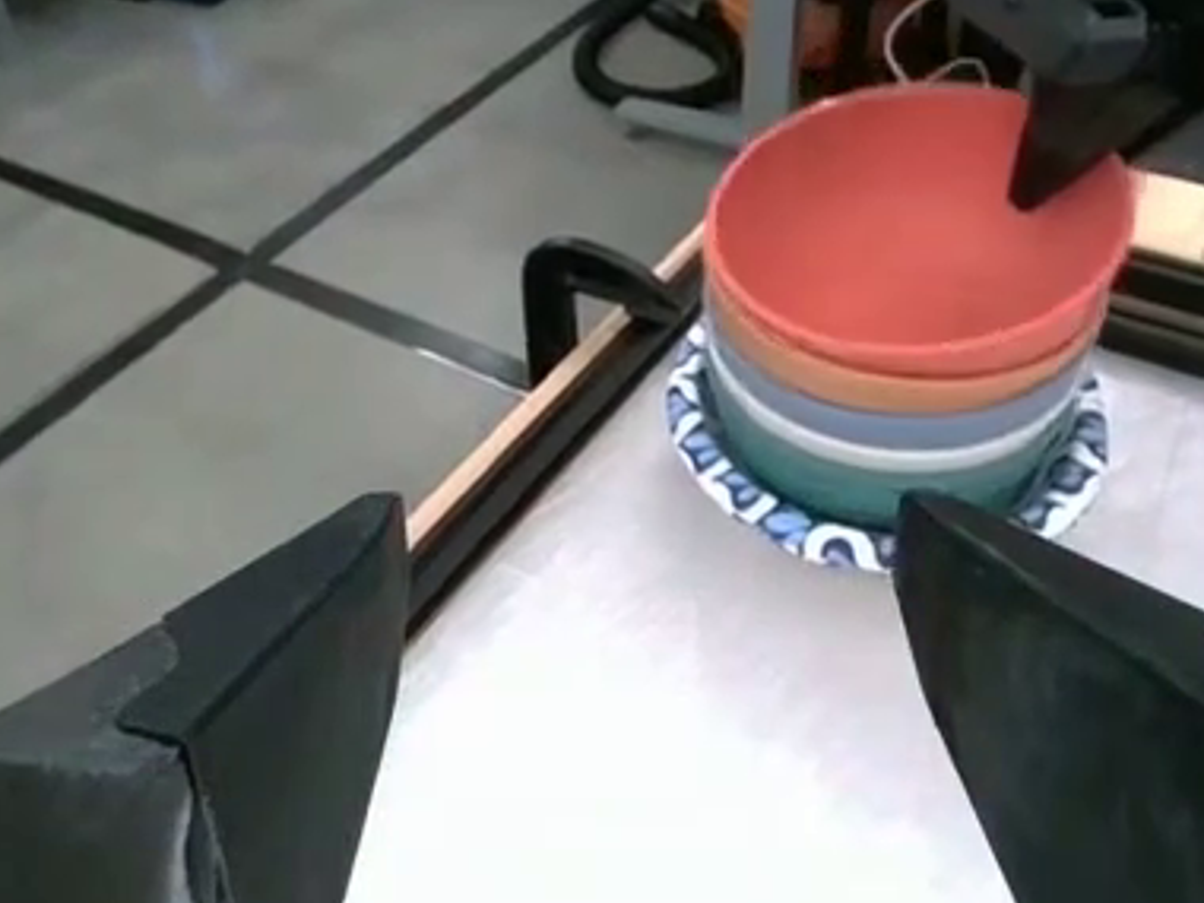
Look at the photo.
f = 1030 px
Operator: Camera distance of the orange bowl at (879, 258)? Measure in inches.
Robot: 16.8 in
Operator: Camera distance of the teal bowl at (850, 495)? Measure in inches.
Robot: 15.8 in
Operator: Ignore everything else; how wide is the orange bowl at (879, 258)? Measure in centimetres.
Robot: 14.3 cm
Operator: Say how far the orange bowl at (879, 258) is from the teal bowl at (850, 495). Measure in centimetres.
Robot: 10.1 cm
